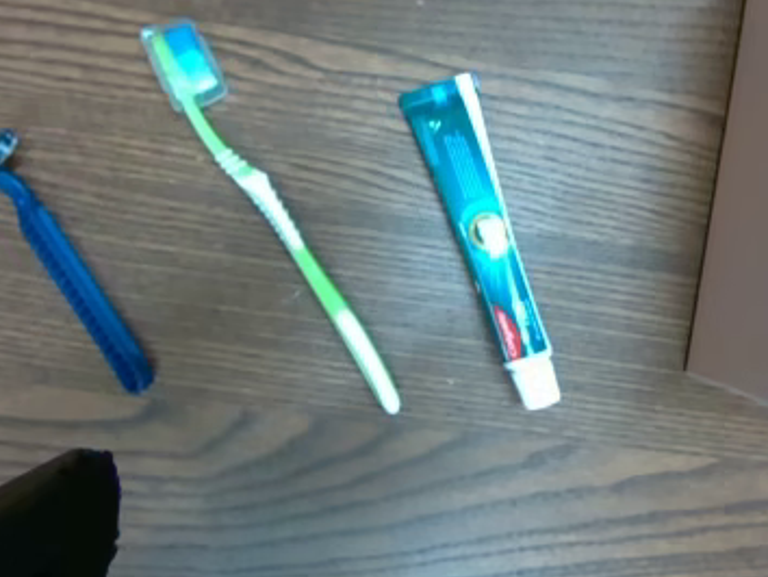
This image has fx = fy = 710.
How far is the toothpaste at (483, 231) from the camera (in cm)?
30.3
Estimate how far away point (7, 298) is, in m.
0.29
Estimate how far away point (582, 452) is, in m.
0.32
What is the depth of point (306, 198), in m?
0.30
